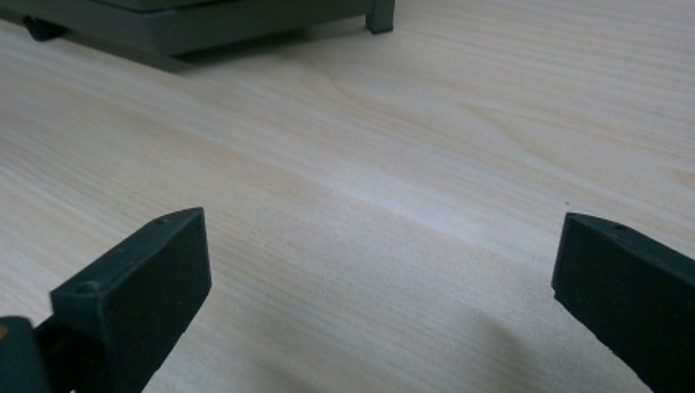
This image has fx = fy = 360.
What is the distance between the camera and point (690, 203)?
The depth is 7.3 cm.
